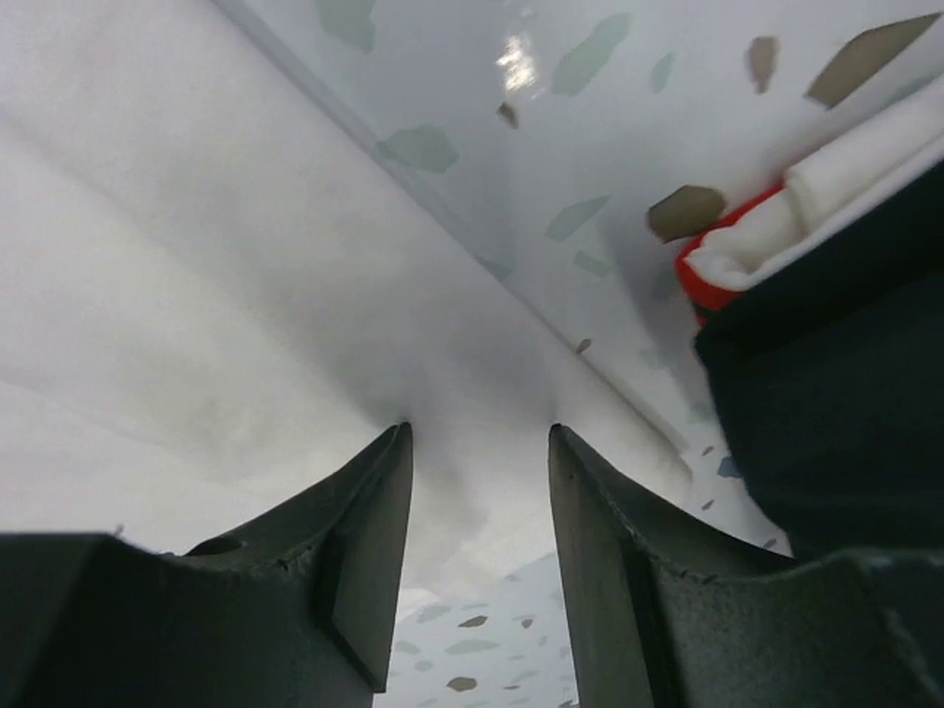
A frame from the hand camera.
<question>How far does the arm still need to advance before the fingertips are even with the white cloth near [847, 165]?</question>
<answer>0.9 inches</answer>
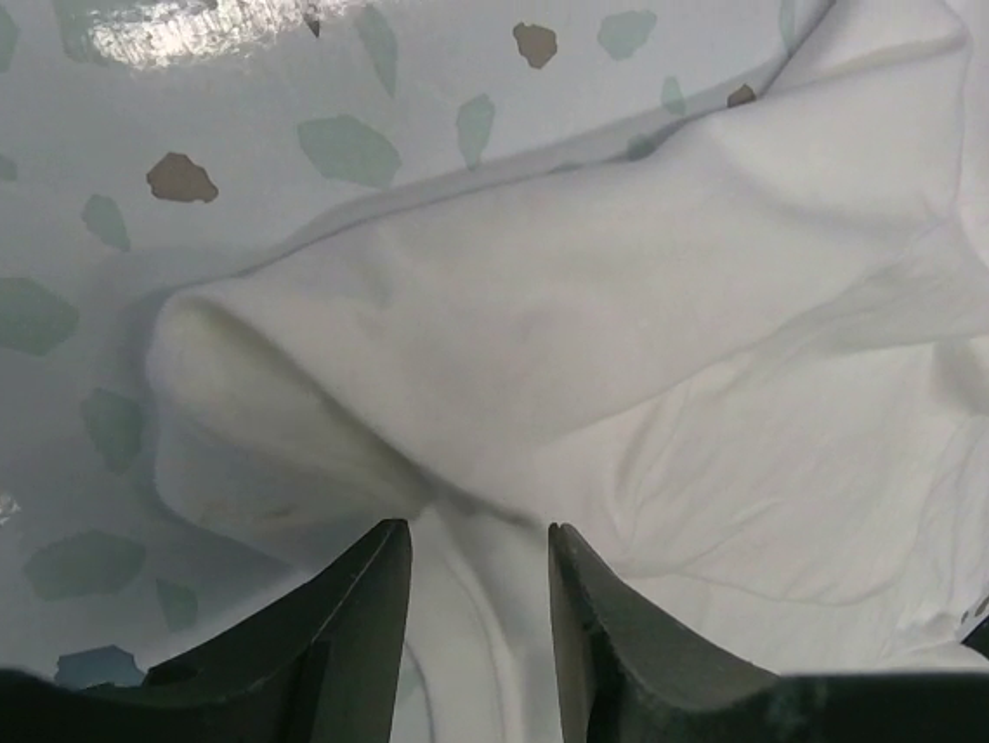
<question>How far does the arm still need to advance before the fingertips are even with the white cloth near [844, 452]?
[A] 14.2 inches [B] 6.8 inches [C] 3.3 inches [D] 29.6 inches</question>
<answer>C</answer>
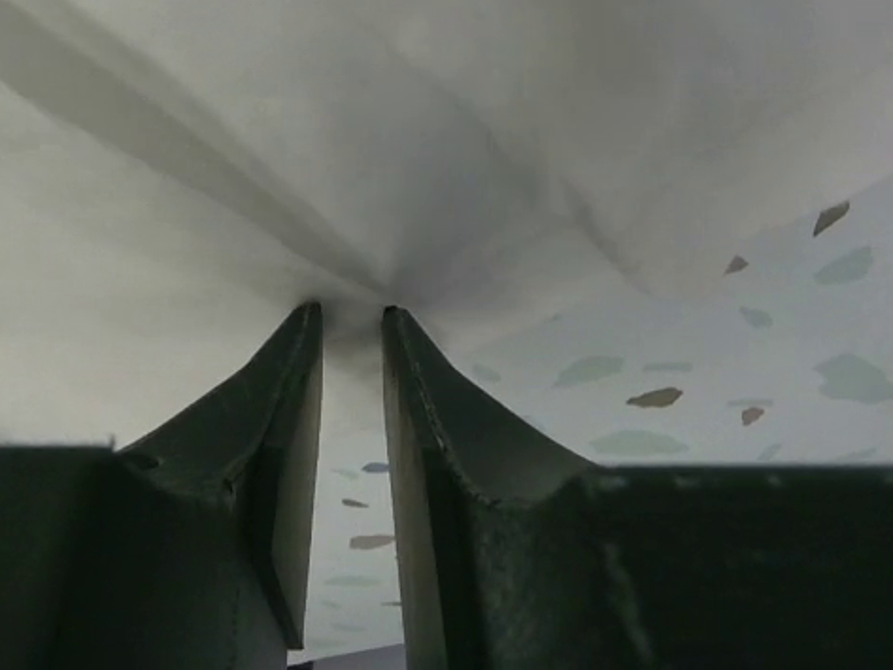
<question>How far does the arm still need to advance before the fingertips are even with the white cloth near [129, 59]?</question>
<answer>0.4 inches</answer>
